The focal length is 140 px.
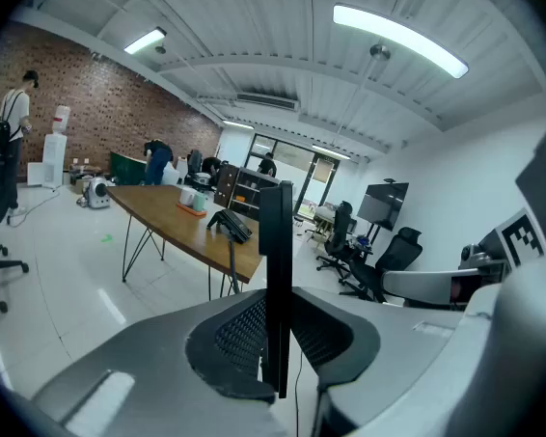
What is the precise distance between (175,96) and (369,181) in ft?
18.162

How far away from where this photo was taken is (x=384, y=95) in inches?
47.08

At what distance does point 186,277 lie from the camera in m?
1.085

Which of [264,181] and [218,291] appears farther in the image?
[264,181]

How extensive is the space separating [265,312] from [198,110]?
199.84 inches

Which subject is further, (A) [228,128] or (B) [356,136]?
(A) [228,128]

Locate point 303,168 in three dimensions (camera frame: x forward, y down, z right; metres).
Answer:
(4.357, -1.572, 0.959)

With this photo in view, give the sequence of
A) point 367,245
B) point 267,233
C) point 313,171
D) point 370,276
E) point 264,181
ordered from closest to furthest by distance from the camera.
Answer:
point 267,233
point 370,276
point 367,245
point 264,181
point 313,171

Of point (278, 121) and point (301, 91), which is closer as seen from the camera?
point (301, 91)

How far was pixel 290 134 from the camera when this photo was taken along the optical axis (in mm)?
4100

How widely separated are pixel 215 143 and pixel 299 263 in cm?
490.6

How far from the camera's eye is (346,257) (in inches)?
73.25

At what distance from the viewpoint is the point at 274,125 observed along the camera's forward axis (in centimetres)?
401.8

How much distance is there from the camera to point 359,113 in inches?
80.32

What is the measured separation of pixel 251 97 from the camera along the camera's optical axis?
238.4 cm

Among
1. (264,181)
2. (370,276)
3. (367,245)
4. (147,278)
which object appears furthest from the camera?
(264,181)

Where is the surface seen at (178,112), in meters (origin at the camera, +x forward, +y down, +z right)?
(2.895, -2.787, -2.513)

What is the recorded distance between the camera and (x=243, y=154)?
4.448 metres

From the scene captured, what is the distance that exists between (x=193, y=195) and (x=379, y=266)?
2065 millimetres

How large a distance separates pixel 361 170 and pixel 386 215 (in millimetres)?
2858

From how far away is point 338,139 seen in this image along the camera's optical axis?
3.359 meters

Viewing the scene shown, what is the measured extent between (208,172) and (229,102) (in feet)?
6.236

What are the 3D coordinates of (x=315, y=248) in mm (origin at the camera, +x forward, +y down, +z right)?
(2798, 596, 844)
